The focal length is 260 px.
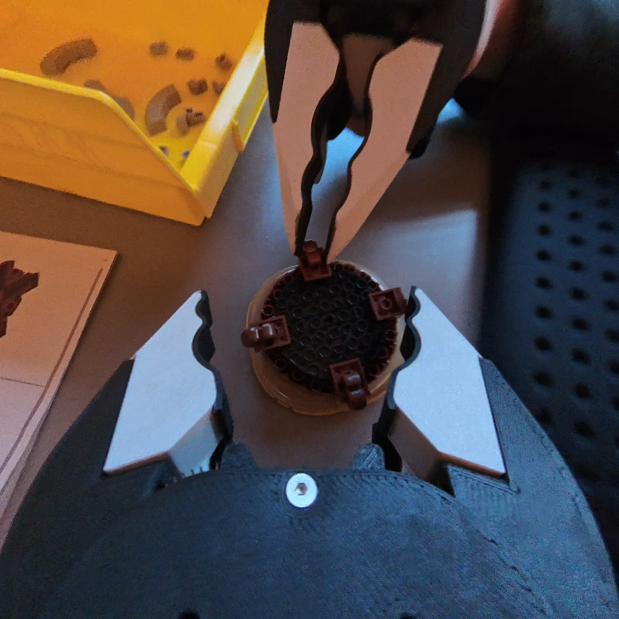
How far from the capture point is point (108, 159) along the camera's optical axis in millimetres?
141

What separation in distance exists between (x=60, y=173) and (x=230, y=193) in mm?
109

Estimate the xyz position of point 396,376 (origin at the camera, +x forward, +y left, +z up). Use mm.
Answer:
(79, -26, -20)

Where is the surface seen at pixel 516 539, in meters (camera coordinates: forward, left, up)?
(0.047, -0.037, -0.041)

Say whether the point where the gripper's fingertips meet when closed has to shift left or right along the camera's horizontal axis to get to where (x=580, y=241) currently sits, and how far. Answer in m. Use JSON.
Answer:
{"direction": "right", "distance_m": 0.194}

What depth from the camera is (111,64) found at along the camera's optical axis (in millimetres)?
246

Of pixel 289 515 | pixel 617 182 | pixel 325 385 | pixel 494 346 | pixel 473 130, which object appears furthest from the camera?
pixel 473 130

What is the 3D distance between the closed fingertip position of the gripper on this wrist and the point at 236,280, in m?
0.064

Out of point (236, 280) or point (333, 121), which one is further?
point (236, 280)

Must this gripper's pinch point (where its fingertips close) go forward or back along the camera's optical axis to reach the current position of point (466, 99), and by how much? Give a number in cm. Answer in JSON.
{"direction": "forward", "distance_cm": 7.1}

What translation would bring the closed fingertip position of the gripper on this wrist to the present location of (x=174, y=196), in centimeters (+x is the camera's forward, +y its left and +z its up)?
(1.0, 8.4, 5.7)

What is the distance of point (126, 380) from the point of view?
78 mm

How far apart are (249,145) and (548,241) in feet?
0.806

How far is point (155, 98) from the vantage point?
0.727 feet

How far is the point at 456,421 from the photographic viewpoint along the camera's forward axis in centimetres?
6.6

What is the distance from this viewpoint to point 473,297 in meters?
0.192

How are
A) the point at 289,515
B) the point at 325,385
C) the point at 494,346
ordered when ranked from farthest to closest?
the point at 494,346 → the point at 325,385 → the point at 289,515

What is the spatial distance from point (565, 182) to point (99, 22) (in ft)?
1.461

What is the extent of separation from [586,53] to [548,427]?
0.262 meters

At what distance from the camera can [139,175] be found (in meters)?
0.149

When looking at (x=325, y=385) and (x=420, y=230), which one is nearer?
(x=325, y=385)

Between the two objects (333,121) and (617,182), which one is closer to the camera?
(333,121)

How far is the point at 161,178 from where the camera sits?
0.145 metres

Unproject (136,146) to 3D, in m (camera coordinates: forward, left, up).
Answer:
(0.123, 0.082, 0.077)

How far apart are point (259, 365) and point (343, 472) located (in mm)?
114

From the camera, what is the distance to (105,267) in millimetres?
184

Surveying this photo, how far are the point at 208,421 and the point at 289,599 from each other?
0.132 feet
